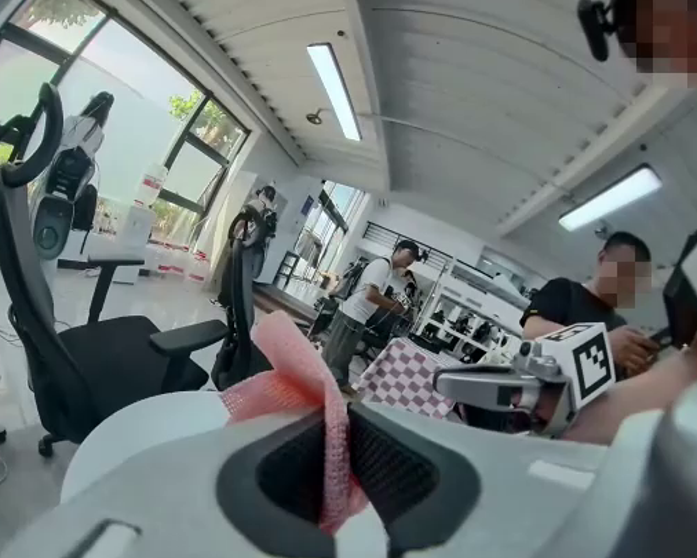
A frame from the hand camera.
Question: Given pixel (507, 223) and pixel (357, 447), return the one farther from the camera.
Answer: Pixel (507, 223).

Question: Based on this photo, what's the distance between pixel (357, 447) and pixel (362, 119)? Answer in m. Round it.
Answer: Around 3.0 meters.

Question: Compute the norm of the vector from pixel (507, 223) to pixel (499, 222). Answer in m. Round it.
Answer: Around 0.3 meters.

Question: Which object has the greater depth, pixel (440, 156) or pixel (434, 201)?
Answer: Pixel (434, 201).

Question: Now find how far pixel (189, 305) is from pixel (440, 156). Answer in m. Round it.
Answer: Around 3.5 meters.

Question: Depth of pixel (189, 305) from the viewer? Answer in m. Round it.
Answer: Around 2.1 meters.

Question: Quick one: depth of pixel (499, 222)? Answer in m. Round it.
Answer: Around 2.9 meters.

Question: So how far away from us is pixel (362, 119) in this picture? Answer in m. Round it.
Answer: Around 2.3 meters.

